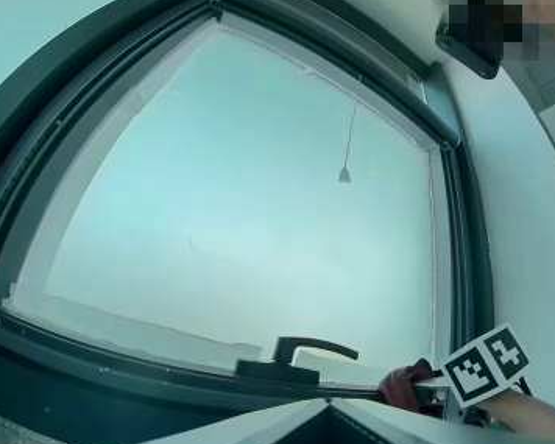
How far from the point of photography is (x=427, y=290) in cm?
47.4

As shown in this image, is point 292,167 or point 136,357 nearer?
point 136,357

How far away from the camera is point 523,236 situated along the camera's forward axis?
1.304 ft

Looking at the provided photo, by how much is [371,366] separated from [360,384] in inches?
1.56

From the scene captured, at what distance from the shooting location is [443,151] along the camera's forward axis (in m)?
0.661

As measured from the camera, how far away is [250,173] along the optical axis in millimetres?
423

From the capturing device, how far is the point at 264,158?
0.447 metres

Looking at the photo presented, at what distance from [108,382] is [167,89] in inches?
18.95

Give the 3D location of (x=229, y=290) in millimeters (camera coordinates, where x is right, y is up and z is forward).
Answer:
(-69, -94, 326)

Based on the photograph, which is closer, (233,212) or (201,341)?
(201,341)

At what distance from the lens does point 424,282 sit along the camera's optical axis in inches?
18.85

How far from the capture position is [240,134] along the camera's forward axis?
0.452m

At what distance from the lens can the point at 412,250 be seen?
0.503 metres

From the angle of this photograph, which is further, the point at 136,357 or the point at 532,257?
the point at 532,257

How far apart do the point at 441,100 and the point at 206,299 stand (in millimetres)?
1132

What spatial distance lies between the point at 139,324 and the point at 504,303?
0.711 meters

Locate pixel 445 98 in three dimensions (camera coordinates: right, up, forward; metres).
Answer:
(0.658, 0.561, 0.831)

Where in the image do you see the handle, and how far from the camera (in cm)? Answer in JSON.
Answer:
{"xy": [286, 351], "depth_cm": 28.0}
